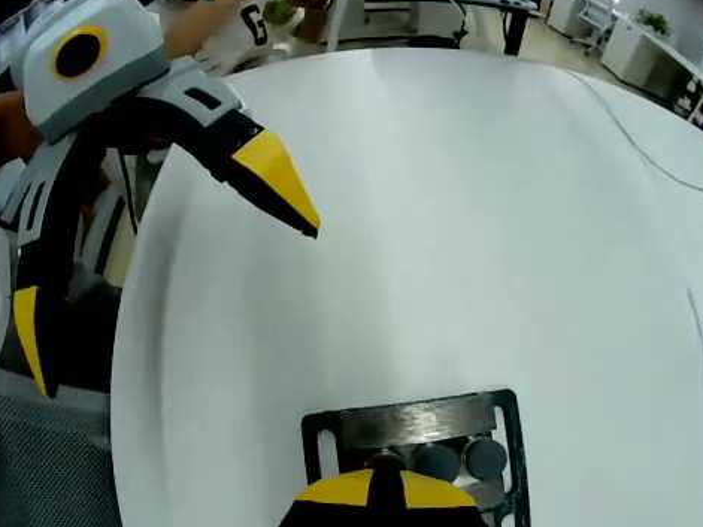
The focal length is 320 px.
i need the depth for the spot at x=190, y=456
approx. 17.1 centimeters
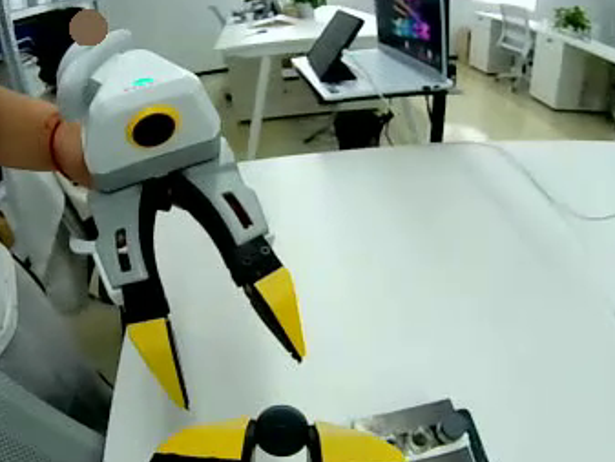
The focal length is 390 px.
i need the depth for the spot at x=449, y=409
approx. 25.6 centimeters
